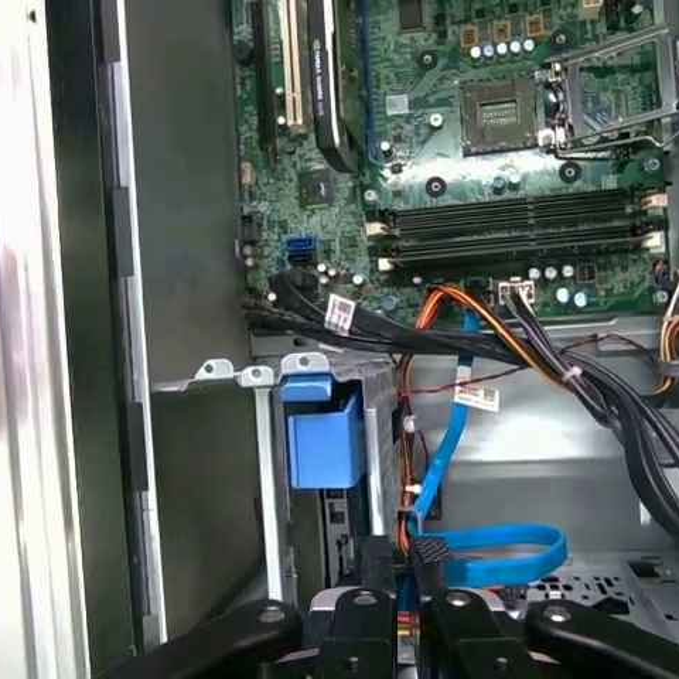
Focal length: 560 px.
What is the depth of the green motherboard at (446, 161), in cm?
32.7
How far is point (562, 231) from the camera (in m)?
0.31
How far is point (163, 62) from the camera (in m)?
0.25
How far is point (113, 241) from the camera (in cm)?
19.8
